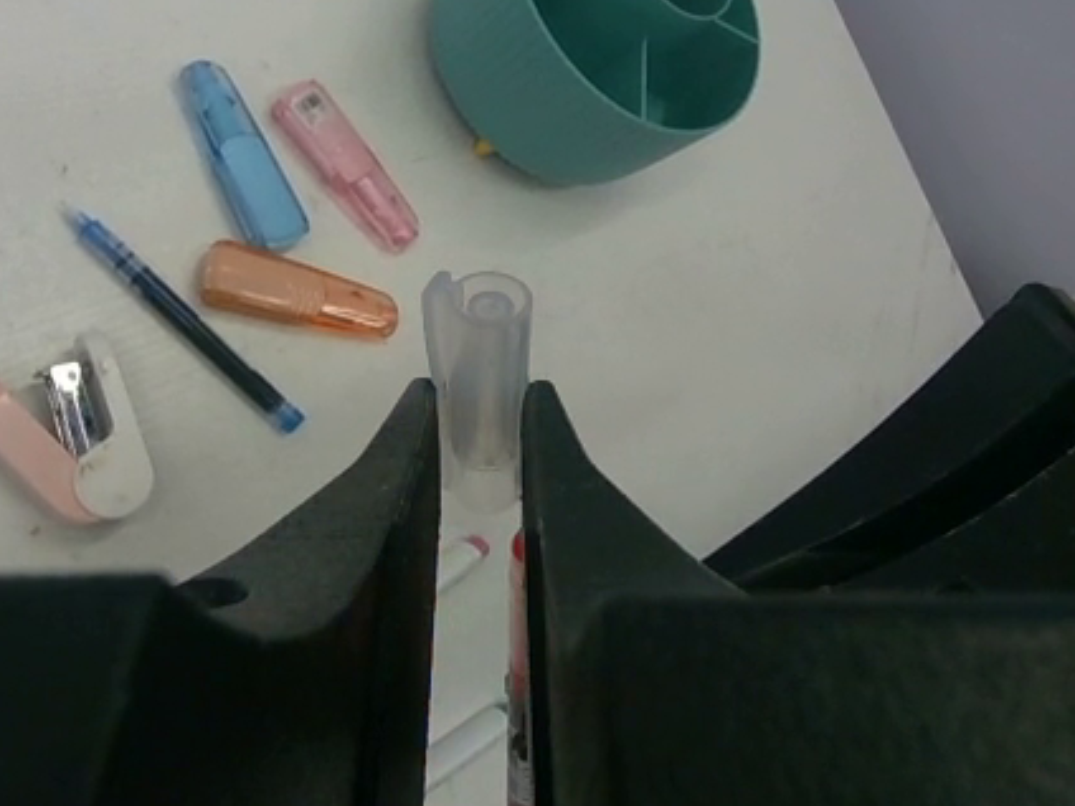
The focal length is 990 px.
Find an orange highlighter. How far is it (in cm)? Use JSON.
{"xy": [257, 282], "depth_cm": 39.3}
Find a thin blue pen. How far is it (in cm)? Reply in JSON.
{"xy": [100, 242], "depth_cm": 37.0}
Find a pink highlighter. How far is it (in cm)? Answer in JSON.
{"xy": [308, 115], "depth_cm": 42.7}
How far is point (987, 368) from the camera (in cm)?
18.3
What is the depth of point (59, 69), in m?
0.38
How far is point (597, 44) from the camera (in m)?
0.45
